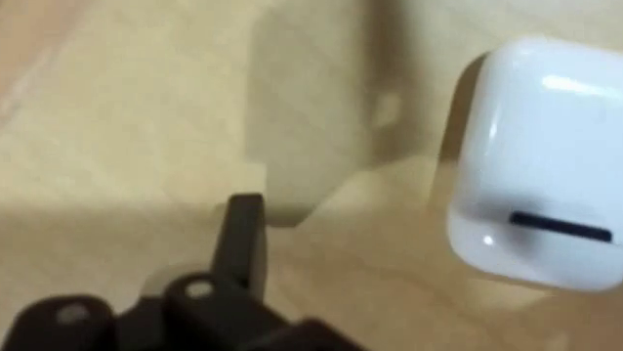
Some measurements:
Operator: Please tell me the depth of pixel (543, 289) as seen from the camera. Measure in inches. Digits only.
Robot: 6.8
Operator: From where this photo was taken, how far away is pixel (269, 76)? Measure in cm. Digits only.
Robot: 16.8
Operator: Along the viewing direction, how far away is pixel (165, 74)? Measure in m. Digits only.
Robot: 0.170
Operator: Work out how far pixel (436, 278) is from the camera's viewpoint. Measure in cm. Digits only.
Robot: 17.3
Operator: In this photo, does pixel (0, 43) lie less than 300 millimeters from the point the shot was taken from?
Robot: yep
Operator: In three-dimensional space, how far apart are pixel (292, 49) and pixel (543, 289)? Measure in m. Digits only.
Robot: 0.083
